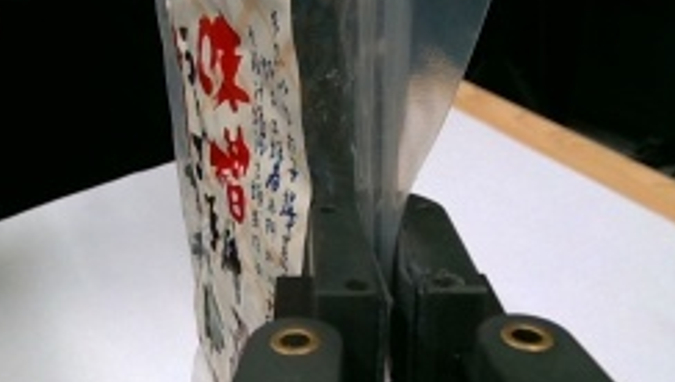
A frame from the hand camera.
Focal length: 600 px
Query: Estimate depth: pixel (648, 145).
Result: ~165.9 centimeters
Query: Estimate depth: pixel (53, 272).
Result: ~47.7 centimeters
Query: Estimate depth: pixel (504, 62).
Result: ~159.6 centimeters
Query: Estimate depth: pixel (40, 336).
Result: ~41.9 centimeters
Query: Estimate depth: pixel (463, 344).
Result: ~8.0 centimeters
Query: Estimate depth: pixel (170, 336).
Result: ~40.9 centimeters
